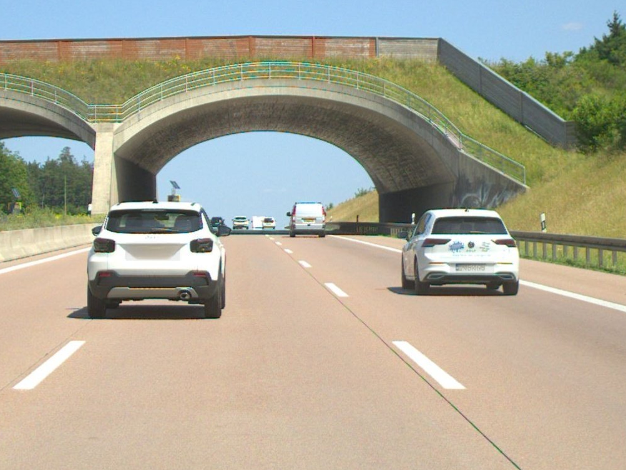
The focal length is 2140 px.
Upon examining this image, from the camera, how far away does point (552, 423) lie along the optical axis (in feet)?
48.0

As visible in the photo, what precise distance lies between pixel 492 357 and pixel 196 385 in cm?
428

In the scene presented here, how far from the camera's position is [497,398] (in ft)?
53.8

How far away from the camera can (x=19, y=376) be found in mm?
18030

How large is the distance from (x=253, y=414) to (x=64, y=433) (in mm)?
1767

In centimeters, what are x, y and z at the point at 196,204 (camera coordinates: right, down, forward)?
(-141, -36, 2600)

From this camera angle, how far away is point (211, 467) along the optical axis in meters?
12.1

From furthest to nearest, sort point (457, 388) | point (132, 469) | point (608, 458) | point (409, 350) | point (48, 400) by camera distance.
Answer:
1. point (409, 350)
2. point (457, 388)
3. point (48, 400)
4. point (608, 458)
5. point (132, 469)

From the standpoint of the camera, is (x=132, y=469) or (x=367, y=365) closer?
(x=132, y=469)

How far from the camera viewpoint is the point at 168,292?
25.7 meters

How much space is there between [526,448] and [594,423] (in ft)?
5.22

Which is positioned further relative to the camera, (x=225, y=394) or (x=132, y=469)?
(x=225, y=394)

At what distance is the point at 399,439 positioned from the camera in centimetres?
1353

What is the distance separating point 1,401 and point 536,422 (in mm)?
4034

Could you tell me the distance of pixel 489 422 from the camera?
47.9 feet

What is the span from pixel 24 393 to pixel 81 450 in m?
3.82

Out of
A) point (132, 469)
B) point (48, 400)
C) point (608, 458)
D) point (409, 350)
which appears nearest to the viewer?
point (132, 469)

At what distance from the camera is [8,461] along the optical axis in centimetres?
1229

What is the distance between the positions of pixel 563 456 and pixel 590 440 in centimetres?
100

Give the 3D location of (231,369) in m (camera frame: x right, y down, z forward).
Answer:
(-0.72, 1.18, 18.92)

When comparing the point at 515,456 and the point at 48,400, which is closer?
the point at 515,456

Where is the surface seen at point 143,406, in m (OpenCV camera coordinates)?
(-1.23, 1.23, 15.47)

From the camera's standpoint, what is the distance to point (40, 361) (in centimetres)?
1974
